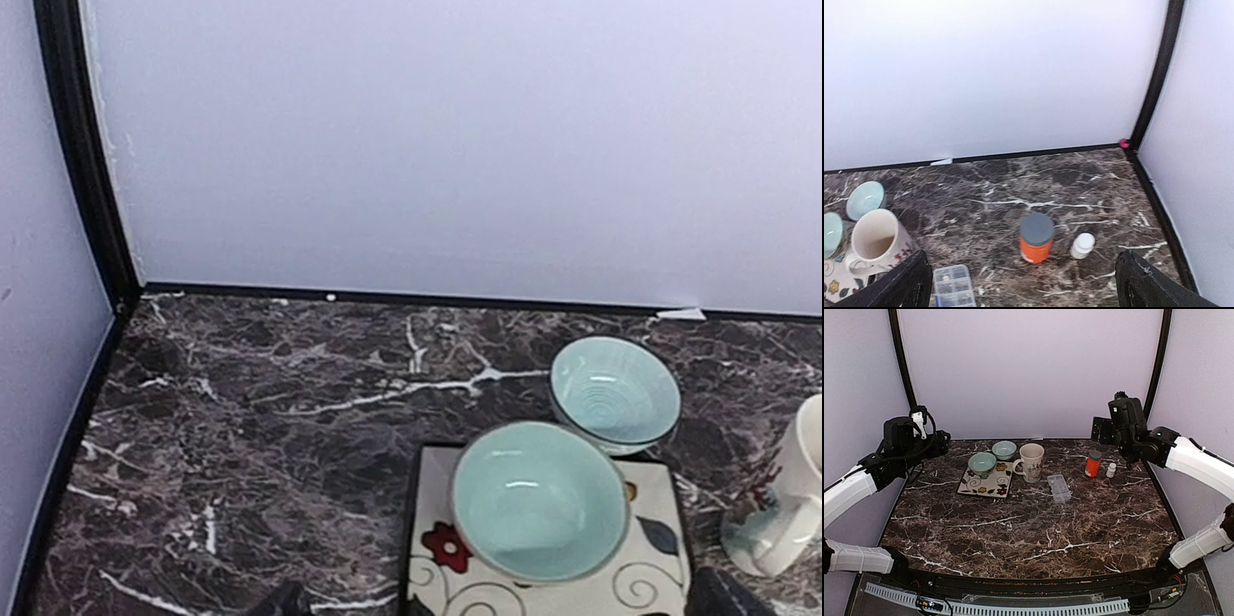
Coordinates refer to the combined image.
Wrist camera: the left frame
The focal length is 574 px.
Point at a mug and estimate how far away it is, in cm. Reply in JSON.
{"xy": [818, 479], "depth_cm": 30.9}
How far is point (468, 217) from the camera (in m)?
0.543
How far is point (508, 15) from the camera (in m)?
0.415
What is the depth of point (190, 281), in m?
0.556
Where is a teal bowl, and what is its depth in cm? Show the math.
Pixel: (538, 500)
Endpoints: (458, 457), (616, 549)
Span in pixels = √((616 - 458)² + (549 - 457)²) = 183 px
Physical span ≈ 11.7 cm
Distance from the camera = focal length × physical span / span in pixels = 574 × 11.7 / 183 = 36.7 cm
